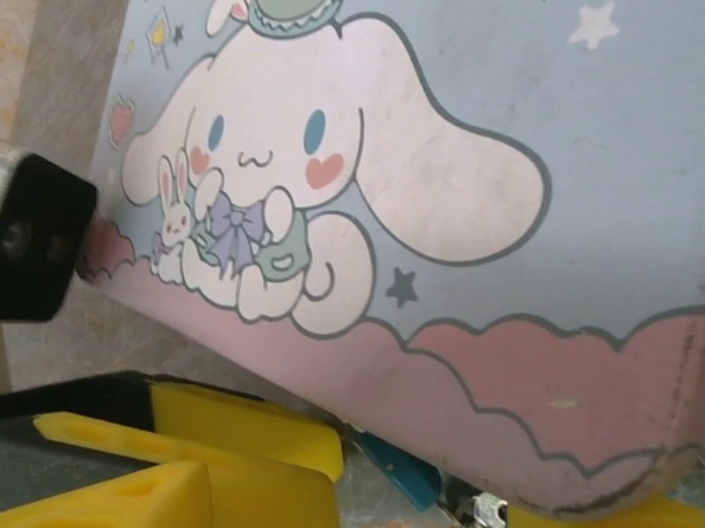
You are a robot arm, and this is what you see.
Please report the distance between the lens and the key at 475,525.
about 0.144 m
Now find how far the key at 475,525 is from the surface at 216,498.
about 0.081 m
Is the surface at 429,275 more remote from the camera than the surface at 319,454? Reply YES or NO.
NO
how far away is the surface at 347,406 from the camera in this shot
about 0.082 m
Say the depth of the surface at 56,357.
about 0.365 m
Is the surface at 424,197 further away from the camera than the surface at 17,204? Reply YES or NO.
NO
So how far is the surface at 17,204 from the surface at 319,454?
about 0.106 m
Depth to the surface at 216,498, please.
about 0.095 m
